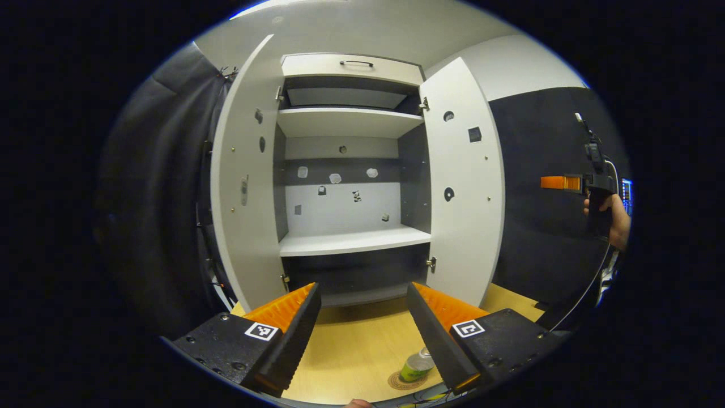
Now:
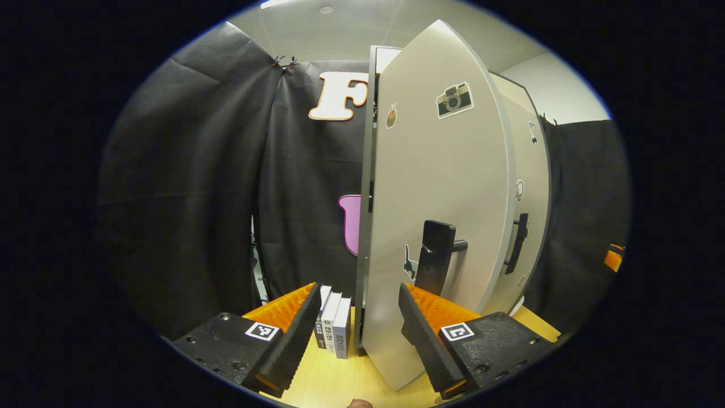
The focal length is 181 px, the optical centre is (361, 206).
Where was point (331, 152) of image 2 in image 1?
hidden
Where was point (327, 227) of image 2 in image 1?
hidden
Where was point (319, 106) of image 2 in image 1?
hidden
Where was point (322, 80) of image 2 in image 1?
hidden
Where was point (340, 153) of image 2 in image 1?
hidden
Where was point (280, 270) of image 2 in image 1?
hidden
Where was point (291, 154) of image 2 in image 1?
hidden
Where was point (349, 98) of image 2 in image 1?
hidden
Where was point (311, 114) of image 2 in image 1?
hidden
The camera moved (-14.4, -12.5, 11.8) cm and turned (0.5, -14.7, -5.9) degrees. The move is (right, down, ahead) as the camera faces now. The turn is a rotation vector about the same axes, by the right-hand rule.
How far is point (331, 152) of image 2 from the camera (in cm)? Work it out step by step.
Match in image 1: hidden, so can't triangulate
Depth ~ 64.8 cm
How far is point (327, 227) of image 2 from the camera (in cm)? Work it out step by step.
Match in image 1: hidden, so can't triangulate
Depth ~ 68.4 cm
